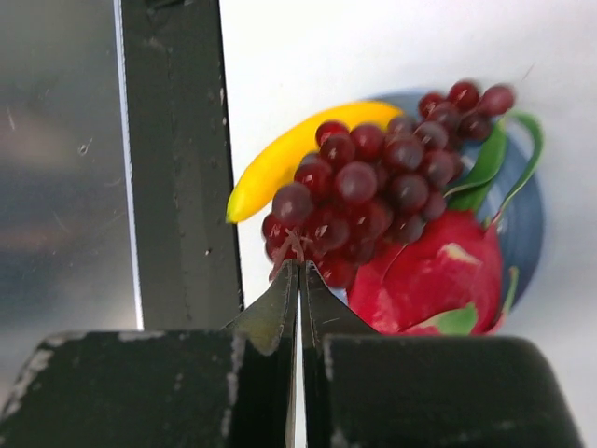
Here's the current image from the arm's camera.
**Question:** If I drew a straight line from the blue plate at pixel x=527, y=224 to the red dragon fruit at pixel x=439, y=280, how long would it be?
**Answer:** 3.9 inches

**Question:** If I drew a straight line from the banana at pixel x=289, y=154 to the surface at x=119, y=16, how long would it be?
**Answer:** 11.8 inches

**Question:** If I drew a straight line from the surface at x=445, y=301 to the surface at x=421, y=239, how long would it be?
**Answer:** 1.4 inches

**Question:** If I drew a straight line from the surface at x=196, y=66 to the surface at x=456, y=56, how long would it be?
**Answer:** 9.6 inches

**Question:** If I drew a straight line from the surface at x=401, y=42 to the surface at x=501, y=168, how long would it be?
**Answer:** 5.3 inches

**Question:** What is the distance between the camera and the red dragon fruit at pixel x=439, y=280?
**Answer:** 7.8 inches

